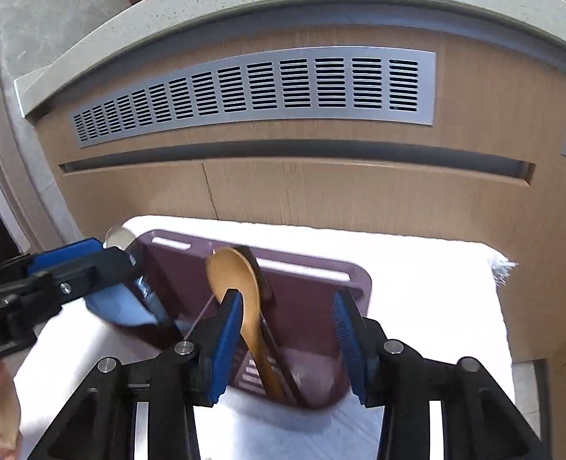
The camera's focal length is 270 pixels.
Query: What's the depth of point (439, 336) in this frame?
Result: Approximately 21.0 cm
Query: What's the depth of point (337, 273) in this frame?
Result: Approximately 15.9 cm
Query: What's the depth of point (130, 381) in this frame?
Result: Approximately 6.7 cm
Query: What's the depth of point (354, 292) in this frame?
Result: Approximately 15.0 cm
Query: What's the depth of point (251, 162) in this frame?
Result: Approximately 33.4 cm
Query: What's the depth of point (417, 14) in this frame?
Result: Approximately 16.9 cm
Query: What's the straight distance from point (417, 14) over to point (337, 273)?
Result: Approximately 25.1 cm
